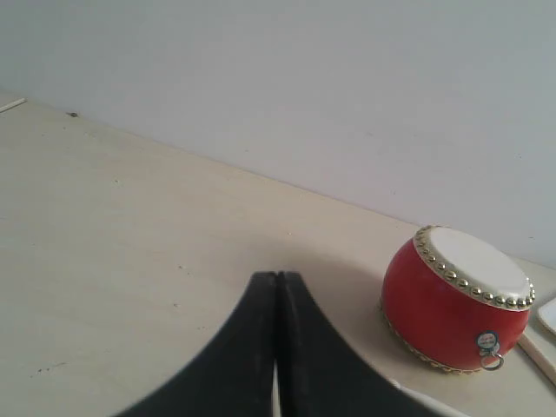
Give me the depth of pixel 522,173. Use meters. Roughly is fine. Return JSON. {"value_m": 0.60}
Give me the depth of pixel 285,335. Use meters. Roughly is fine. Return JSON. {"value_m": 0.09}
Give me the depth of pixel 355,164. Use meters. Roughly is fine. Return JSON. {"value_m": 0.62}
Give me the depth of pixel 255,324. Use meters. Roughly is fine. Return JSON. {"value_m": 0.09}
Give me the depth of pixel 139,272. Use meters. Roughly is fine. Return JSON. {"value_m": 0.40}
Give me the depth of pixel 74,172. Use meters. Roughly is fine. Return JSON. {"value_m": 0.51}
